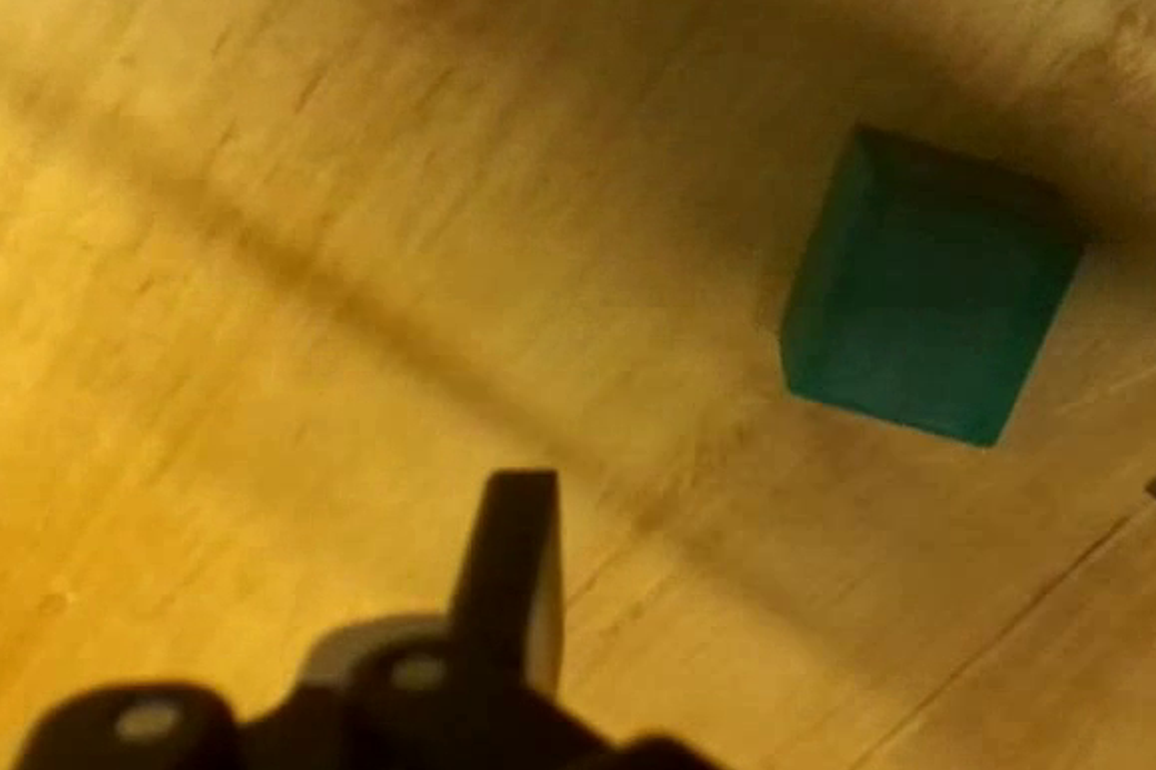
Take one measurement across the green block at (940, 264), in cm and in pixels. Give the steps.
Physical size ≈ 4.3 cm
Edge pixels: (885, 422), (977, 160)
Size in pixels = sqrt((977 - 885)^2 + (422 - 160)^2) = 278 px
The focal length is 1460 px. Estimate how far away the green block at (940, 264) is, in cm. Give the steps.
Distance = focal length * physical size / size in pixels = 1460 * 4.3 / 278 = 22.6 cm
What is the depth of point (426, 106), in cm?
23.3
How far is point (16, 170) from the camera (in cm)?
23.8
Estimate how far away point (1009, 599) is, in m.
0.270
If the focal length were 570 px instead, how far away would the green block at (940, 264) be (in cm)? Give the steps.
Distance = focal length * physical size / size in pixels = 570 * 4.3 / 278 = 8.8 cm
